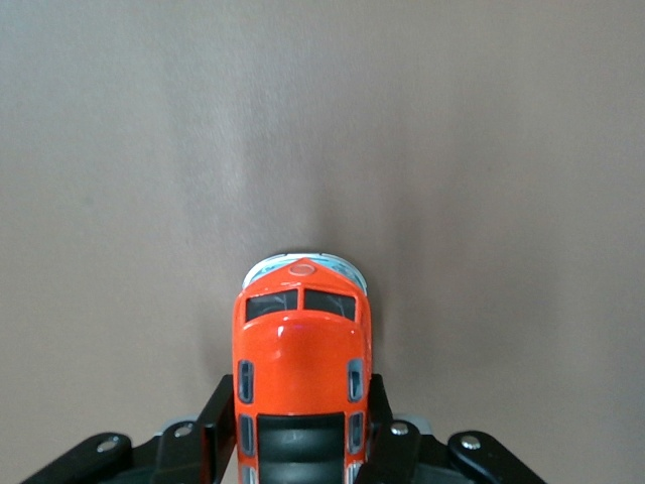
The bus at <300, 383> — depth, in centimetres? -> The camera is 11.8 centimetres from the bus at <300, 383>.
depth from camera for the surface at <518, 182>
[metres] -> 0.161 metres, roughly.
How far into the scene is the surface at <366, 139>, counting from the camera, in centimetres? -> Approximately 16.0 centimetres.
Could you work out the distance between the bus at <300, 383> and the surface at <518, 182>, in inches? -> Straight line: 4.7 inches.
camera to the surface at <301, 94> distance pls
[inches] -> It's about 6.2 inches away.
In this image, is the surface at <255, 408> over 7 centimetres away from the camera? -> Yes.
